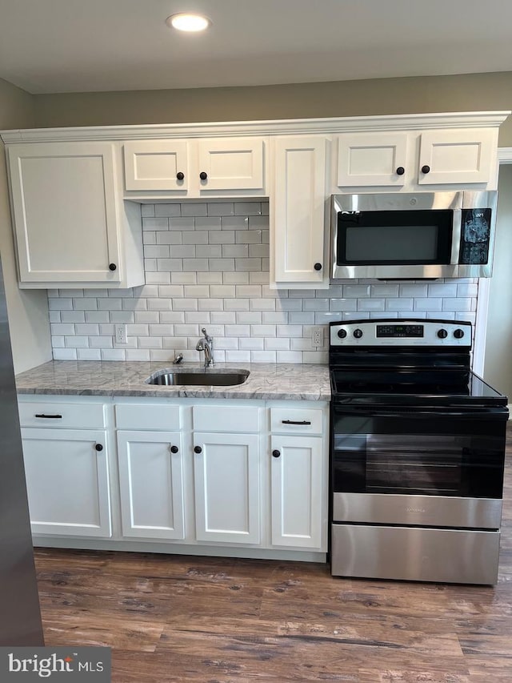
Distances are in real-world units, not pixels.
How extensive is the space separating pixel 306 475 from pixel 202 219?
1531mm

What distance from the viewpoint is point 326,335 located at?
284cm

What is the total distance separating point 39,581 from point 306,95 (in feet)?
9.40

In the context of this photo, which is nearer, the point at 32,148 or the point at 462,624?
the point at 462,624

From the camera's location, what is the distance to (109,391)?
2.39m

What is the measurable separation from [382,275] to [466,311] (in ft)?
2.23

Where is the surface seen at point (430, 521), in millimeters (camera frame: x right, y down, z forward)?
(816, 844, 2283)

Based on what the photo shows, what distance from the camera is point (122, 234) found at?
259 cm

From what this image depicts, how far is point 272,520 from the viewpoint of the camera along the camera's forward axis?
242 cm

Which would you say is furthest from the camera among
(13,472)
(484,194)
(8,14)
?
(484,194)

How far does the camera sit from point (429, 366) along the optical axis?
2.72 metres

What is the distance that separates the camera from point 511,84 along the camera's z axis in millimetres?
2562

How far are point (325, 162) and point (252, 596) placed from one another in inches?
82.4

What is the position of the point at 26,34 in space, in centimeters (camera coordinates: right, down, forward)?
(-98, -132, 209)

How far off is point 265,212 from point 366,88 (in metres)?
0.85

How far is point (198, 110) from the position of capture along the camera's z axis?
274cm

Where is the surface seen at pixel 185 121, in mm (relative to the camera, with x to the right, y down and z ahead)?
(-399, -1240, 2744)

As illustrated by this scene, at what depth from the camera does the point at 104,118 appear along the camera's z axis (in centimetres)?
279

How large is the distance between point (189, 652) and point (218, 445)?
860 millimetres

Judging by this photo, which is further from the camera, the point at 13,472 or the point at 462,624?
the point at 462,624

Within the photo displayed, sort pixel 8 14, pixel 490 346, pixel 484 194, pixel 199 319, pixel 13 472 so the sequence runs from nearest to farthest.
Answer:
pixel 13 472 < pixel 8 14 < pixel 484 194 < pixel 199 319 < pixel 490 346

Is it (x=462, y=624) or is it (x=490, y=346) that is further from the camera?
(x=490, y=346)

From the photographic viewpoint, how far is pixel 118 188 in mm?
2537
